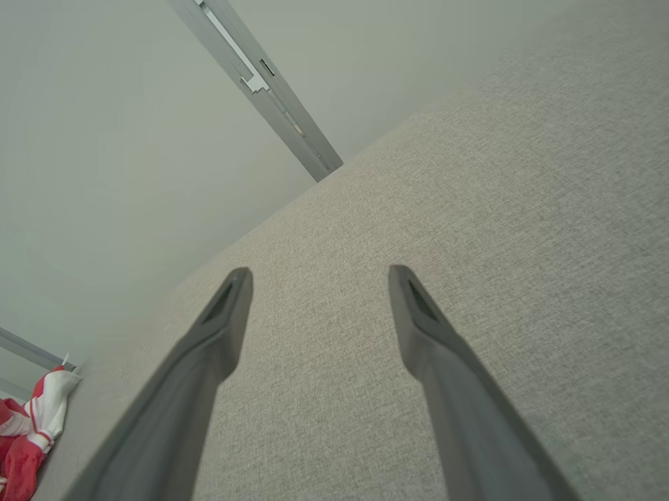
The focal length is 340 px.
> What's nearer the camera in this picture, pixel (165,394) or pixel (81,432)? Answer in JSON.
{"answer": "pixel (165,394)"}
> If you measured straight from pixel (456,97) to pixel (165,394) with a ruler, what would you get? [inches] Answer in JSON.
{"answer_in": 16.4}
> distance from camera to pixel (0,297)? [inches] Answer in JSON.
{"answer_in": 32.5}
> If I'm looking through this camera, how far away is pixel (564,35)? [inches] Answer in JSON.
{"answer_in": 13.5}
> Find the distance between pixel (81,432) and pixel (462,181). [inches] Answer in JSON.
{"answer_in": 19.4}
